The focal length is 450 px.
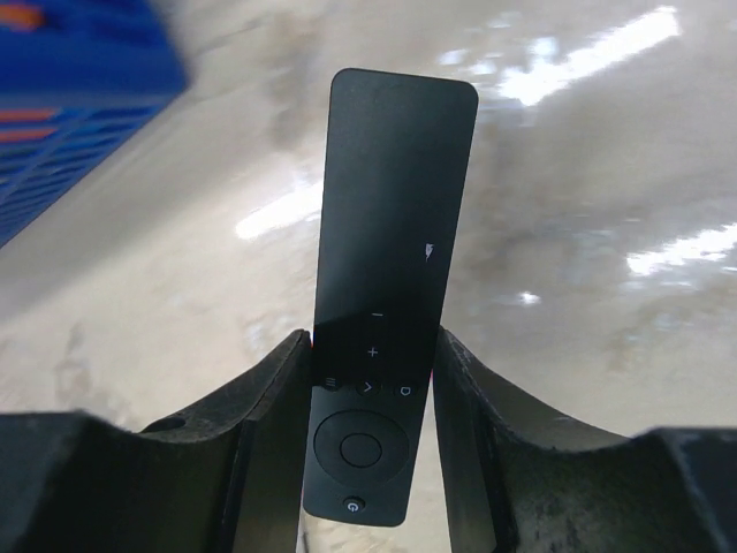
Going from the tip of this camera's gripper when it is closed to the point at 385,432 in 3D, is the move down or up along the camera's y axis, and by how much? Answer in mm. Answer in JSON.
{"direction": "down", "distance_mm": 31}

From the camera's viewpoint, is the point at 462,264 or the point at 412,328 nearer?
the point at 412,328

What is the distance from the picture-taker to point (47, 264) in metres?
0.315

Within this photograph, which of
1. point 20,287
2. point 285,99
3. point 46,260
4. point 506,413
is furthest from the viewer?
point 20,287

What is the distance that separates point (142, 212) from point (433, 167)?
0.209 m

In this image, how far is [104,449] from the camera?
41 millimetres

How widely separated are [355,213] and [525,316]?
0.103m

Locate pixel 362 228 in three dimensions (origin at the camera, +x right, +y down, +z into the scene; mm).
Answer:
(-4, -15, 128)

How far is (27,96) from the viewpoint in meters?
0.147

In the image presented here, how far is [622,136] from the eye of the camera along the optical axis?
0.159 m

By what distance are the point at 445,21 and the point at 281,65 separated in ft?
0.246

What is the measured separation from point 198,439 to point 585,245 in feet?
0.524

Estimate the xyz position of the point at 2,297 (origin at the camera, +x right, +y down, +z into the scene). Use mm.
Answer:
(-296, 11, 353)

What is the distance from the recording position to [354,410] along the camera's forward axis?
147 millimetres

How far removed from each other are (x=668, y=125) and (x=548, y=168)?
4.1cm

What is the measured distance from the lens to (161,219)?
0.259 meters

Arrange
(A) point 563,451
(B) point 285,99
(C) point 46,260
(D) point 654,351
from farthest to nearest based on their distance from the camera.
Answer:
(C) point 46,260
(B) point 285,99
(D) point 654,351
(A) point 563,451

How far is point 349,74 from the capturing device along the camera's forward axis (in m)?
0.114

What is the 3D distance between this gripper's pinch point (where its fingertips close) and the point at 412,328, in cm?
1.8

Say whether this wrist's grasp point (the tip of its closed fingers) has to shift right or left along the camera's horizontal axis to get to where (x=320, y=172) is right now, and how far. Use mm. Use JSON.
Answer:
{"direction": "left", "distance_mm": 25}

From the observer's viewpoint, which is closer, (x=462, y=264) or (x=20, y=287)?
(x=462, y=264)

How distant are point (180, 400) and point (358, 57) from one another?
245 millimetres

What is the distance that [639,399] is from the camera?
0.186 m

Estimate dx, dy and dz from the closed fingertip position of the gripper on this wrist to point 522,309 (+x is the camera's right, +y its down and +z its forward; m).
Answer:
(0.063, -0.007, 0.044)

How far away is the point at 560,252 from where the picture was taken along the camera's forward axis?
180 mm

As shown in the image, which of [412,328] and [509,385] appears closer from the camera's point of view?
[509,385]

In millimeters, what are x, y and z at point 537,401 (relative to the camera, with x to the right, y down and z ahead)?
(31, 23, 89)
